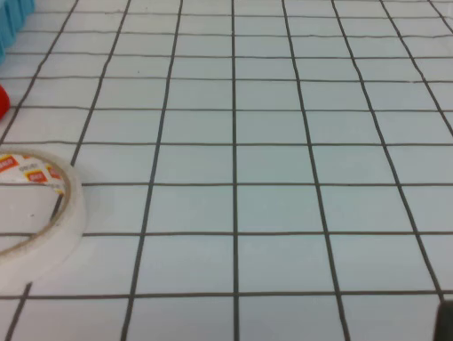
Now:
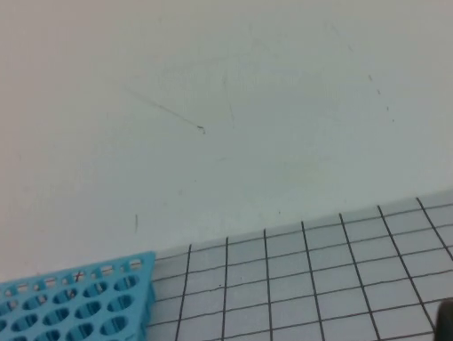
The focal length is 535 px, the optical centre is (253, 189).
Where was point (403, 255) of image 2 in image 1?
[341, 17]
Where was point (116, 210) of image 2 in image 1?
out of view
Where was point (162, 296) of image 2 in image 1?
[44, 9]
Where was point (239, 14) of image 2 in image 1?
out of view
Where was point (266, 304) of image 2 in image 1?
[171, 35]
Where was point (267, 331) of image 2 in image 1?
[168, 57]
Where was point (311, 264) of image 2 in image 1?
[234, 9]
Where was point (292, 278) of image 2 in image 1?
[209, 17]
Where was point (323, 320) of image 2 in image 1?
[237, 57]
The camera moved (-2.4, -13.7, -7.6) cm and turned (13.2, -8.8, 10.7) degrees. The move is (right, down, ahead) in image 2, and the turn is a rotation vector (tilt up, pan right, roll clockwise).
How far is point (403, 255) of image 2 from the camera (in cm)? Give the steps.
Same point in image 1: (341, 17)
Lens distortion: small
Without the rotation = (341, 17) rotated by (-13.2, 8.8, -10.7) degrees = (399, 121)
Shift in y = 121 - 255 = -134 px
Pixels from centre = 121 - 189 = -68 px
Depth = (focal length * move down - pixels from centre * move ahead) / shift = (535 * (-13.7) - (-68) * (-7.6)) / (-134) = (-7329.5 - 516.8) / (-134) = -7846.3 / (-134) = 58.6 cm
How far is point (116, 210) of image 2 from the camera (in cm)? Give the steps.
Same point in image 1: out of view, so can't triangulate
Estimated depth: about 68.0 cm
